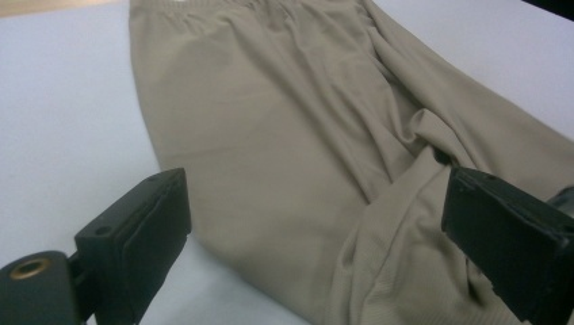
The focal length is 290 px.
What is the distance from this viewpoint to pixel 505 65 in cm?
30.6

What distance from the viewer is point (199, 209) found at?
0.16 meters

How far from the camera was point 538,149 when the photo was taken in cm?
22.6

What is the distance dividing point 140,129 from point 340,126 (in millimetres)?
136

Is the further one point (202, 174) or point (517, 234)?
point (202, 174)

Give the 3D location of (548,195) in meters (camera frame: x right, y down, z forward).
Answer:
(0.177, 0.022, 0.197)

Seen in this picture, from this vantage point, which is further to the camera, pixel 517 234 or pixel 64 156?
pixel 64 156

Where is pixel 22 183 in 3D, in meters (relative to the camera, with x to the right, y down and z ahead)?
(-0.143, 0.011, 0.158)

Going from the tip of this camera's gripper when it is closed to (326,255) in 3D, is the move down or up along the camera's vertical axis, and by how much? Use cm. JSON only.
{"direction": "down", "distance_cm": 4.1}

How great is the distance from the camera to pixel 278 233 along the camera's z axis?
6.18 inches

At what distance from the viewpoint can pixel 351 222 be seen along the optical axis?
16.6cm

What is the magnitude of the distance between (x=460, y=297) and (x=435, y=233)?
0.03 m

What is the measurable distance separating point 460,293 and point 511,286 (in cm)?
8.3

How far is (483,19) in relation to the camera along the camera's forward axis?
0.38 metres

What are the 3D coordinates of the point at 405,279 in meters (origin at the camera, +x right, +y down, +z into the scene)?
(0.059, 0.059, 0.146)

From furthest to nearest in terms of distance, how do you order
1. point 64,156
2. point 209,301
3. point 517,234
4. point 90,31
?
point 90,31 → point 64,156 → point 209,301 → point 517,234

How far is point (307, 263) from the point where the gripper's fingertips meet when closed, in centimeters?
5.6

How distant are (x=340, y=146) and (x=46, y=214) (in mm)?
170

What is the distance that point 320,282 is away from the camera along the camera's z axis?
14.4cm

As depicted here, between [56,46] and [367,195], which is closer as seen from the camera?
[367,195]

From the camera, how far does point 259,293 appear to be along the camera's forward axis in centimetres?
13.7

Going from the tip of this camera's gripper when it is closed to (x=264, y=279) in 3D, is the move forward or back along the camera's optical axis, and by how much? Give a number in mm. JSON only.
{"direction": "forward", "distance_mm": 28}

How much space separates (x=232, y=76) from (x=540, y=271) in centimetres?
21.6

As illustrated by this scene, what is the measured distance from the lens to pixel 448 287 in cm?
13.9

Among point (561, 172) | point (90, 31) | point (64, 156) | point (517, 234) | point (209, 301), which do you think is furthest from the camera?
point (90, 31)

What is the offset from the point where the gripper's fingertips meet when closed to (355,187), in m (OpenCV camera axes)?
(0.033, 0.008, 0.069)

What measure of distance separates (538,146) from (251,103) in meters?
0.23
